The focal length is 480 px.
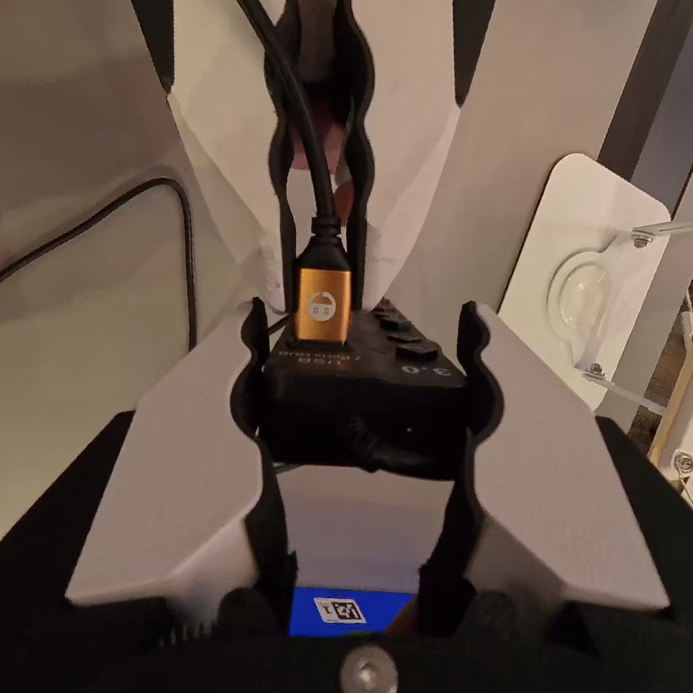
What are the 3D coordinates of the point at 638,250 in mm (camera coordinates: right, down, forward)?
(290, -95, 458)

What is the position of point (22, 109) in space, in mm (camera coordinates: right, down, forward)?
(-186, -137, 286)

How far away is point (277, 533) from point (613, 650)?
1.90 inches

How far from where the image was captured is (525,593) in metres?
0.064

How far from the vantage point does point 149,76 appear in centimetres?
30.3

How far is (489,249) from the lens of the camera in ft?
1.342

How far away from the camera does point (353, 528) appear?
0.428 meters

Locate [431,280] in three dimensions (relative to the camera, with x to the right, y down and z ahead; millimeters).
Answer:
(74, -56, 398)

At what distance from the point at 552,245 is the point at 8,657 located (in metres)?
0.452

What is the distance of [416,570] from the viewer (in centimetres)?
46.4

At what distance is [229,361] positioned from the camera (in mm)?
105

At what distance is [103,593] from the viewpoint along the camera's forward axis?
0.204 feet

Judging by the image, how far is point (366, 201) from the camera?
0.112m

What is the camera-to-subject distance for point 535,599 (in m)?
0.063
